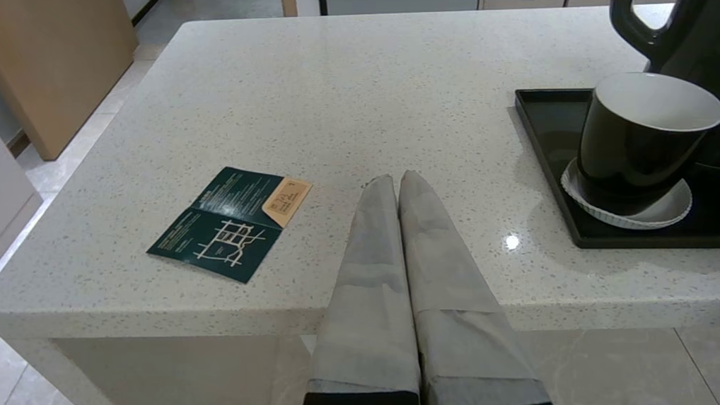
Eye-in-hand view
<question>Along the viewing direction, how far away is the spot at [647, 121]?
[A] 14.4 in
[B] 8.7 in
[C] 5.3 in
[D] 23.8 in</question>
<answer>A</answer>
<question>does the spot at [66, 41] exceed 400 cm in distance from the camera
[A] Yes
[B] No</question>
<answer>B</answer>
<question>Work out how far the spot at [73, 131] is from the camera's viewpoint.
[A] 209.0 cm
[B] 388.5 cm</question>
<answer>A</answer>
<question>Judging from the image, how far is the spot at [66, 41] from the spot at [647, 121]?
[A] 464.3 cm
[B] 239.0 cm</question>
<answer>B</answer>
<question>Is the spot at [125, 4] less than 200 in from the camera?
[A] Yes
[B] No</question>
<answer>A</answer>
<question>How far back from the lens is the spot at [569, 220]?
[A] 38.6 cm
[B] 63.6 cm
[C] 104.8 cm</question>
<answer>A</answer>
